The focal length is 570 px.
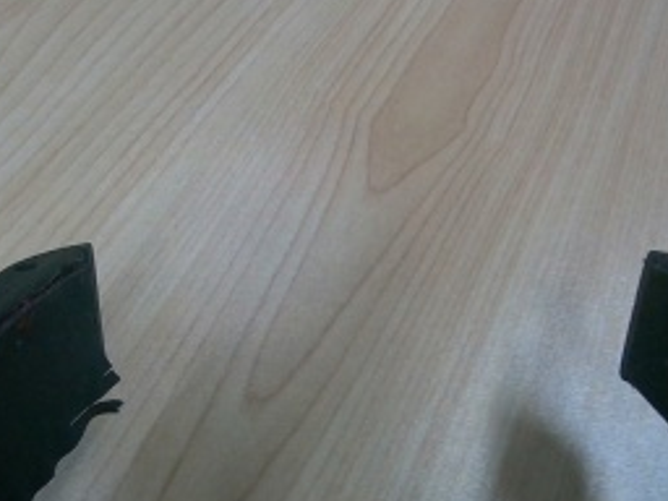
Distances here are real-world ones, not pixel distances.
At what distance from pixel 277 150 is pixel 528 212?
6.4 centimetres

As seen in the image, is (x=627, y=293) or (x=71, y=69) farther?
(x=71, y=69)

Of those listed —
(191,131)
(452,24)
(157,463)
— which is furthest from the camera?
(452,24)

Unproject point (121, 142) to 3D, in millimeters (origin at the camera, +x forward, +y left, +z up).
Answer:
(147, 56, 29)

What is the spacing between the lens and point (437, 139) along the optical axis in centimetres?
15.0

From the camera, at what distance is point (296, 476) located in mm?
103

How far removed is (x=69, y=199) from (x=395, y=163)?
82 millimetres

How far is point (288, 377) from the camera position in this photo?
11.3 cm

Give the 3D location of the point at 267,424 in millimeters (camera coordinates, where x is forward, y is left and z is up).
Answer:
(108, 13, -33)

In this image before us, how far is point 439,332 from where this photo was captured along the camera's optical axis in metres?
0.12

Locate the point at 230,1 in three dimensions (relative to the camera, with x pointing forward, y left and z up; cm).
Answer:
(18.2, 3.3, 8.1)

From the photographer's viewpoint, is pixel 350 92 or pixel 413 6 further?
pixel 413 6

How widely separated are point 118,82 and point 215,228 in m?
0.06

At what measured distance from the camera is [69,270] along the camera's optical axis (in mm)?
77

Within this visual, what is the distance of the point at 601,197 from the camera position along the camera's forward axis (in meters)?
0.14

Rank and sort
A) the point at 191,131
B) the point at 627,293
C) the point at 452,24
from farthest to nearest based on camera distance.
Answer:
the point at 452,24
the point at 191,131
the point at 627,293

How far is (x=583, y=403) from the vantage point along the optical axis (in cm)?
11.2

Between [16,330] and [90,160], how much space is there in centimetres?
8.8

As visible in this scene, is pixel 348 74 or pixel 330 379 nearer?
pixel 330 379

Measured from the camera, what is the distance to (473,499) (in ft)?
0.33

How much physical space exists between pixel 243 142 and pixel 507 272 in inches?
2.89

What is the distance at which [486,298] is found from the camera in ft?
0.41
